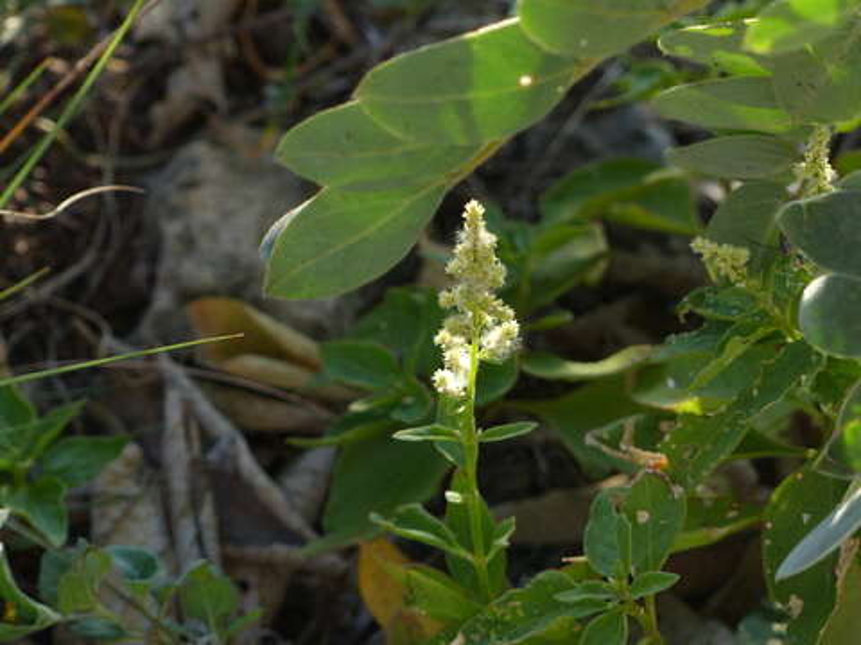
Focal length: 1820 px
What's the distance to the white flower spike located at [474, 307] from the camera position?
405 mm
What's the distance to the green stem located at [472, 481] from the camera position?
421 mm
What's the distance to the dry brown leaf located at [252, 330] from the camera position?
613 mm
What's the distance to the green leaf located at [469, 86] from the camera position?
388 mm
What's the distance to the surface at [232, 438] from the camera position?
591 mm
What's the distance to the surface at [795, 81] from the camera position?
417 mm
